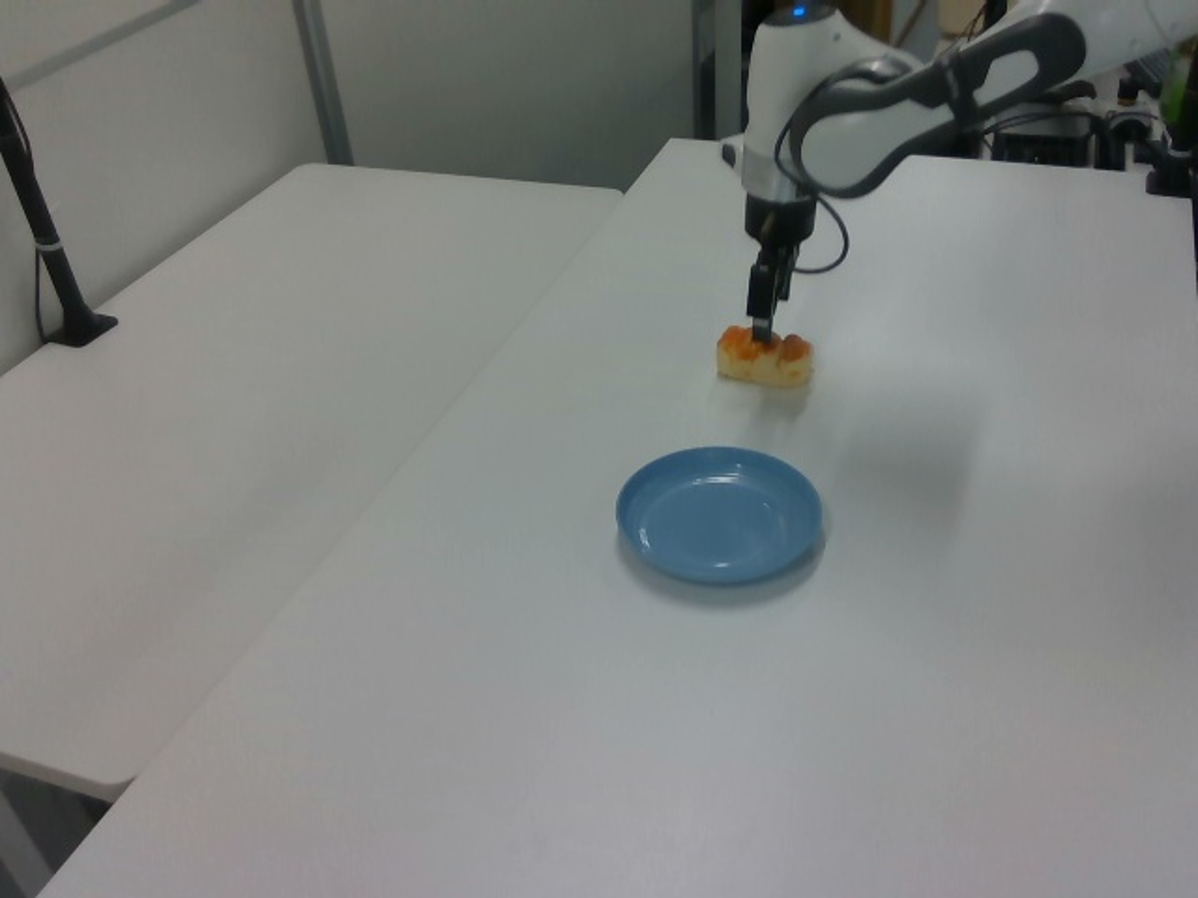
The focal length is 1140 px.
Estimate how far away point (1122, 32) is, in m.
0.906
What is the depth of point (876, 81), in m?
1.022
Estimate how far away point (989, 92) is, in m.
0.941
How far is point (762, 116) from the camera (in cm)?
111.7
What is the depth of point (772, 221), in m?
1.184
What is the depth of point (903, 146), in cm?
99.0
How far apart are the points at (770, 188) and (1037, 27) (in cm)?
31.2
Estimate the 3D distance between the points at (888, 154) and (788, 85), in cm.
14.3
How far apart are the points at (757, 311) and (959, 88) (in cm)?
33.6
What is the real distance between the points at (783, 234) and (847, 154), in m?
0.194
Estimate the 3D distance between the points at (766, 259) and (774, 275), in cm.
3.3
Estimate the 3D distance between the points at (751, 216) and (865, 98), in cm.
23.4
